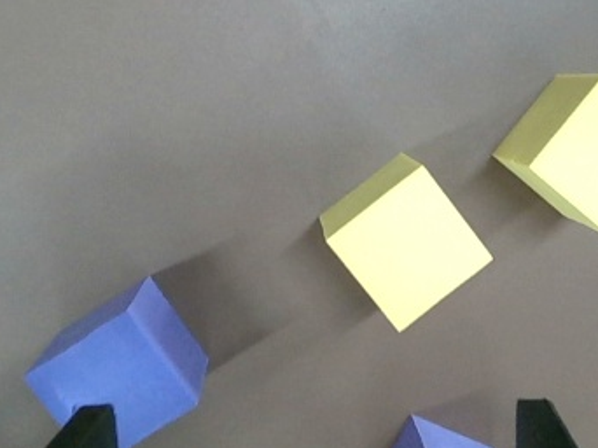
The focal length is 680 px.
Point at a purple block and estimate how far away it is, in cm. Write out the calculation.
Location: (126, 356)
Edge pixels: (55, 417), (187, 329)
Span in the image = sqrt((187 - 55)^2 + (417 - 329)^2) = 159 px
Physical span: about 7.8 cm
Distance = focal length * physical span / span in the image = 680 * 7.8 / 159 = 33.4 cm
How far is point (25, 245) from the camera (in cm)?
37.1
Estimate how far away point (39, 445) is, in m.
0.386
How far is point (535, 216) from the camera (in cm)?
40.5
